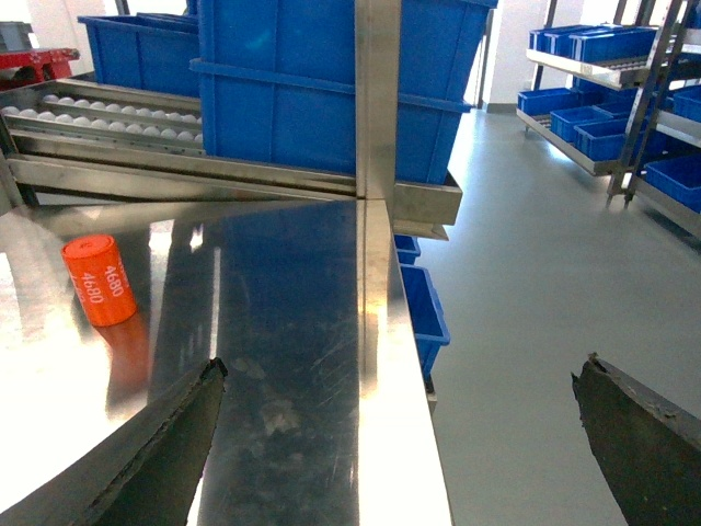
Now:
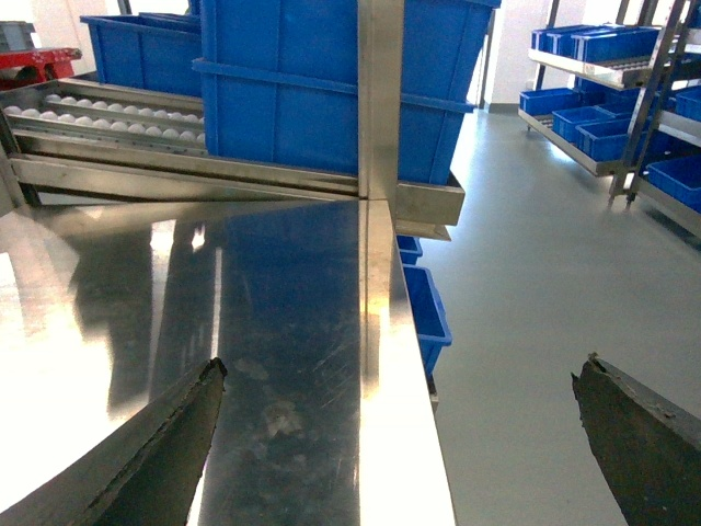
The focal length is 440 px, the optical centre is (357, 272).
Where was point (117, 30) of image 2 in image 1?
[115, 30]
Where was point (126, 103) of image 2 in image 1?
[124, 103]
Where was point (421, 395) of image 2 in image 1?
[418, 395]
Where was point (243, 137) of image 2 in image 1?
[241, 137]
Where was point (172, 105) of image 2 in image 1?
[170, 105]
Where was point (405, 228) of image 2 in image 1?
[403, 228]
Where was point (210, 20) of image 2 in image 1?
[208, 20]
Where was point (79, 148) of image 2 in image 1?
[77, 148]
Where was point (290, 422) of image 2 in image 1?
[287, 420]
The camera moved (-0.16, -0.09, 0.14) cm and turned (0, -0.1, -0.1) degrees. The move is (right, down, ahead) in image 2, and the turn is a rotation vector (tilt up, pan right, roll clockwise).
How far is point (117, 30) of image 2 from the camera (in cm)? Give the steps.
Match in image 1: (115, 30)
Lens distortion: small
Without the rotation = (115, 30) rotated by (0, 0.1, 0.1) degrees = (116, 30)
Disparity in x = 116 - 117 = -1 px, too small to triangulate
Depth ≈ 108.8 cm
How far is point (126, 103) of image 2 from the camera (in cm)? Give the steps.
Match in image 1: (124, 103)
Lens distortion: small
Without the rotation = (124, 103) rotated by (0, 0.1, 0.1) degrees = (125, 103)
Disparity in x = 125 - 126 = -1 px, too small to triangulate
Depth ≈ 110.8 cm
